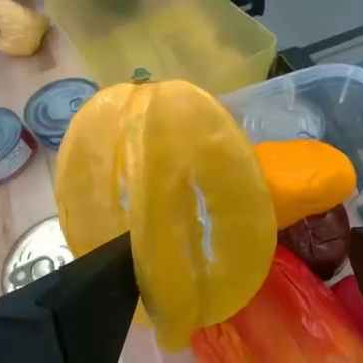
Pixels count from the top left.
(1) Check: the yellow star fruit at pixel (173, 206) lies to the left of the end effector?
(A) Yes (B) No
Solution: (A)
